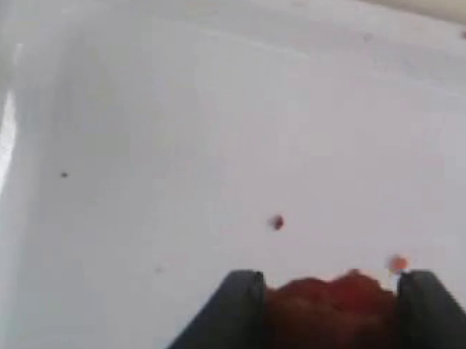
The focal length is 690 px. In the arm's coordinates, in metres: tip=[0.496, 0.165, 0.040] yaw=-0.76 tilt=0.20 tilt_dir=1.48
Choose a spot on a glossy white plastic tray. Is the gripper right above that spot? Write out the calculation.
Glossy white plastic tray: pixel (158, 103)
Where the gripper would land: (327, 313)
Offset right in the picture ≈ -0.052 m
Offset up in the picture ≈ 0.024 m
Picture right, in the arm's axes = (cos(yaw), sin(yaw)) = (cos(-0.76), sin(-0.76)) = (0.725, -0.689)
Picture up, in the arm's axes = (-sin(yaw), cos(yaw)) = (0.689, 0.725)
Move = offset right · picture right + offset up · picture up = -0.052 · (0.725, -0.689) + 0.024 · (0.689, 0.725) = (-0.021, 0.053) m
Target = tip + move = (0.496, 0.165) + (-0.021, 0.053) = (0.475, 0.218) m
Length of the move = √((-0.021)² + 0.053²) = 0.057 m
Lined up (within 0.02 m)? 0.057 ≥ 0.02, so no
